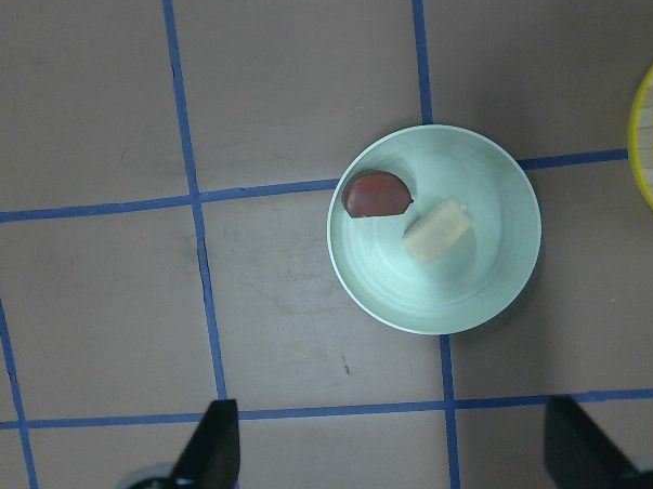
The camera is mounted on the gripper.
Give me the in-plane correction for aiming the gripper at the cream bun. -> 69 millimetres right / 22 millimetres up
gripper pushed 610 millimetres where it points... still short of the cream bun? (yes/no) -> no
